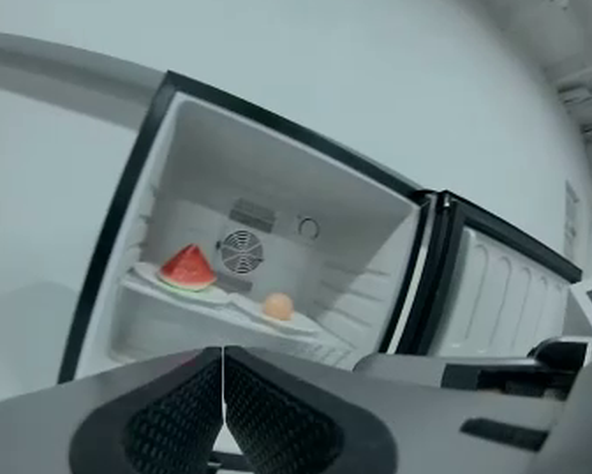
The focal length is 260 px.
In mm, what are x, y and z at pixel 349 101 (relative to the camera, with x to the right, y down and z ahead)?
(191, -437, 833)

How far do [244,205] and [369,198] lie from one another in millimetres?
229

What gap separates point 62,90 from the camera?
58.2 cm

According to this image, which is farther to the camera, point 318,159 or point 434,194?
point 434,194

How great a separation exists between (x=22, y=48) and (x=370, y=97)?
4.001 feet

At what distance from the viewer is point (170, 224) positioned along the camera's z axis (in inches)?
17.44

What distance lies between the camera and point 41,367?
29.4cm

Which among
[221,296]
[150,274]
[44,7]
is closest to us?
[150,274]

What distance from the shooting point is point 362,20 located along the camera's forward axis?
866 mm

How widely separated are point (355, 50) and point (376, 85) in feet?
0.48

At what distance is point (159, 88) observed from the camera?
24.6cm

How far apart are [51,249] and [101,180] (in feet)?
0.92

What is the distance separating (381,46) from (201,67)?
0.69 m

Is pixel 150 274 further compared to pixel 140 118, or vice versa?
pixel 140 118

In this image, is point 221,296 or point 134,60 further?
point 134,60

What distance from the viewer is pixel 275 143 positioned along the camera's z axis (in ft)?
1.06

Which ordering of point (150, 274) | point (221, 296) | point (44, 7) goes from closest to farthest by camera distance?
point (150, 274)
point (221, 296)
point (44, 7)

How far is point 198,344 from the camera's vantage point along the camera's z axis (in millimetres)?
475

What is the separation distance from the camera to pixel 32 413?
4.0 centimetres

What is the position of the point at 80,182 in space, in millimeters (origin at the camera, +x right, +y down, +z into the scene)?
(-657, -168, 634)

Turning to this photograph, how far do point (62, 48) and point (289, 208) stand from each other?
2.737 feet

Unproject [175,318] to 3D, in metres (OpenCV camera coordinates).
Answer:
(-0.220, 0.157, 0.454)

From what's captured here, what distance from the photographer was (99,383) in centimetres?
6.2
